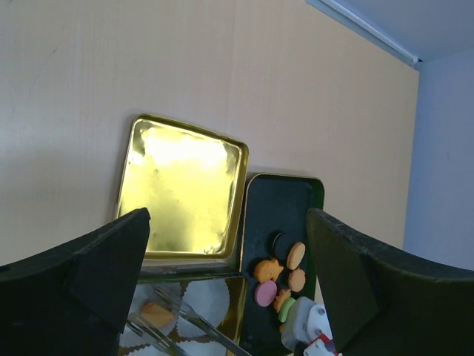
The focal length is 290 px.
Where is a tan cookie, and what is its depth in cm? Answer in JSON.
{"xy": [269, 270], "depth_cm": 46.8}
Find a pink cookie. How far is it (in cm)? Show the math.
Pixel: (265, 292)
Endpoints: (265, 282), (265, 306)
Size in pixels = 306 - 282 = 24 px
Real size ≈ 4.1 cm
Distance = focal length · real size / size in pixels = 290 · 4.1 / 24 = 49.5 cm
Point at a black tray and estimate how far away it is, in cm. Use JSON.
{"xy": [278, 200], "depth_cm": 49.3}
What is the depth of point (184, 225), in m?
0.394
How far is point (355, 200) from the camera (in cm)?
62.9
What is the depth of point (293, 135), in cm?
50.4
